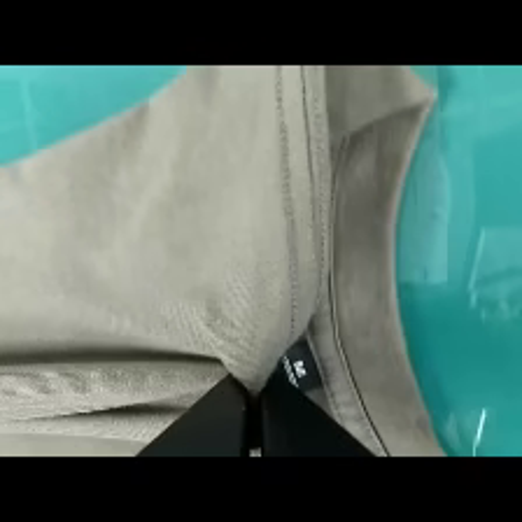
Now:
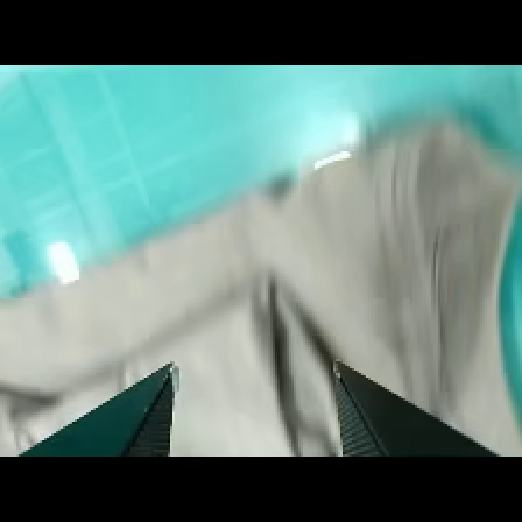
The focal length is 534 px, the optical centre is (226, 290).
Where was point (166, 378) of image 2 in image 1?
on the gripper
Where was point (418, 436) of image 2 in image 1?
on the gripper
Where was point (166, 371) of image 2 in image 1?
on the gripper
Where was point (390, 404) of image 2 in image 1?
on the gripper
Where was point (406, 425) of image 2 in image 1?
on the gripper
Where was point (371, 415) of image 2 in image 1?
on the gripper
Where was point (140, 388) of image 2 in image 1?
on the gripper
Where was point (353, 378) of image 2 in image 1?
on the gripper
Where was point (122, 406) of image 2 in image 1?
on the gripper
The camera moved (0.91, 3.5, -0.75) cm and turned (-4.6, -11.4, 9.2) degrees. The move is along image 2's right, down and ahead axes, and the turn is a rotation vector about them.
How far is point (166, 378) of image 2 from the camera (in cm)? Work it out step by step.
In image 1: it moves with the camera, so can't triangulate
Depth ≈ 15.4 cm
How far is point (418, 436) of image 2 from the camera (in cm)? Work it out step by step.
In image 1: it moves with the camera, so can't triangulate
Depth ≈ 11.2 cm
